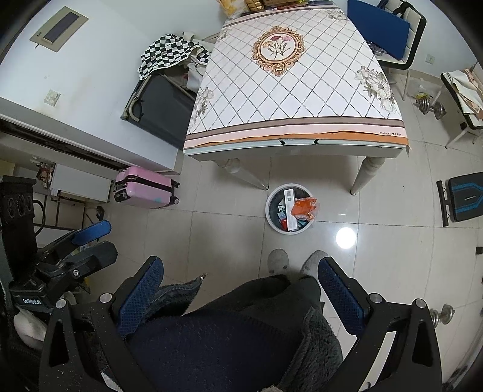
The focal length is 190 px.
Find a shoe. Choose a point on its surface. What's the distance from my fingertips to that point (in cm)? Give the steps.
Where the fingertips would meet: pixel (240, 257), depth ≈ 12.9 cm
Shoe: pixel (277, 261), depth ≈ 110.1 cm
Ahead = object depth − fingertip depth = 110.1 − 12.9 = 97.2 cm
Right of the fingertips ≈ 23.6 cm
Down from the fingertips ≈ 31.0 cm
Straight-line distance = √(ahead² + right² + down²) = √(97.2² + 23.6² + 31.0²) = 104.7 cm
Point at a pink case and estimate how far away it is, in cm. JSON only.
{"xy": [138, 187], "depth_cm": 121.1}
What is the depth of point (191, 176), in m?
1.577
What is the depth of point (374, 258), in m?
0.878
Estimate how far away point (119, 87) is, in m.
0.928
